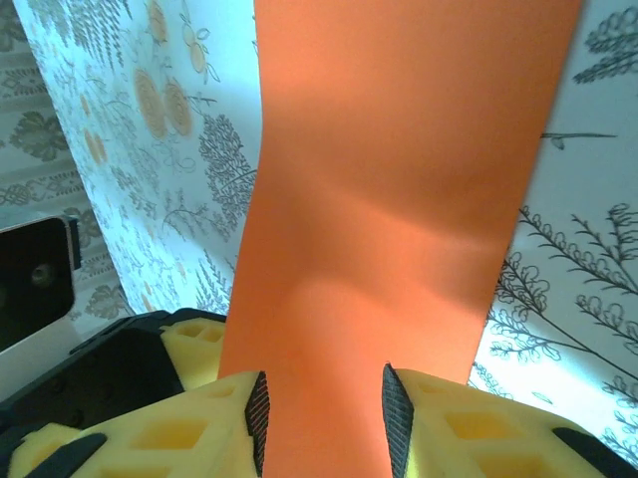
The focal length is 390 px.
**My fingers vs the paper at pixel 399,179: how far apart, left to right in cm?**
Right by 2.0cm.

**vertical offset of the paper at pixel 399,179 from the tool axis in the gripper's own frame in cm?**
Up by 4.1cm.

**8cm forward along the gripper axis — would that still leave it short of the paper at pixel 399,179? Yes or no?**
No.

